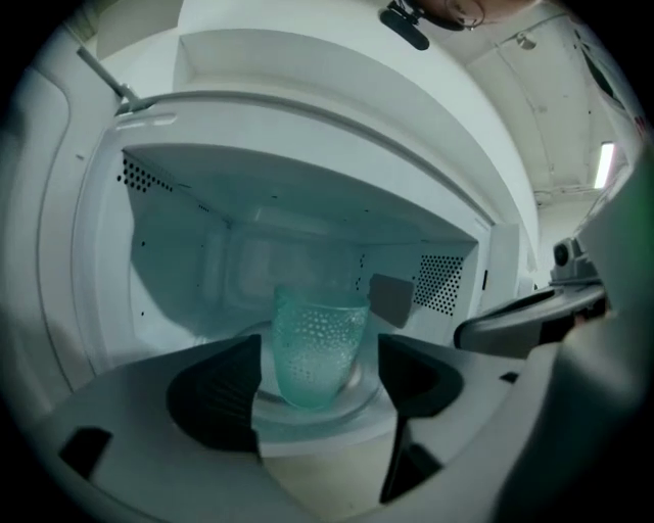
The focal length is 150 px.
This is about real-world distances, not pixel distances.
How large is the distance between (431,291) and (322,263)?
224 mm

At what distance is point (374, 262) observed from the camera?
28.1 centimetres

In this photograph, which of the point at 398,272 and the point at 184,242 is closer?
the point at 184,242

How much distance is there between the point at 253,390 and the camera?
6.5cm

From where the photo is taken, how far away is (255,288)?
300mm

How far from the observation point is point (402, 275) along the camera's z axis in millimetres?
212

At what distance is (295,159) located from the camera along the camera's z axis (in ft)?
0.21

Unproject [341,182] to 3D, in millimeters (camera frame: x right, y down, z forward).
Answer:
(8, -44, 79)

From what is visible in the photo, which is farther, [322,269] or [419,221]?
[322,269]

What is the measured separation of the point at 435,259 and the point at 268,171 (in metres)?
0.19

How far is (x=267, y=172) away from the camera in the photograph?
78 millimetres

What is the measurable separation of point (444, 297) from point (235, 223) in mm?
362

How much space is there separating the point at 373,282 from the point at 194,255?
0.29 m

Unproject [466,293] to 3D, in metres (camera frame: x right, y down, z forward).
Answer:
(0.140, 0.032, 0.122)

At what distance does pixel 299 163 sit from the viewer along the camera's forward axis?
66 mm

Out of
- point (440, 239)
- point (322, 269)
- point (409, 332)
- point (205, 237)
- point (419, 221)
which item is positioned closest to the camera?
point (419, 221)

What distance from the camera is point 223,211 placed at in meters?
0.21
